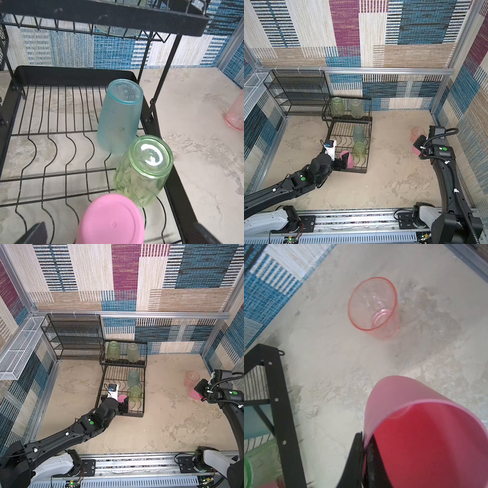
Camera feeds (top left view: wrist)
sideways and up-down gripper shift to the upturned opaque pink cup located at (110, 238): left by 0 cm, then down by 5 cm
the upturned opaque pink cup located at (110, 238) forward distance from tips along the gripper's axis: 3 cm
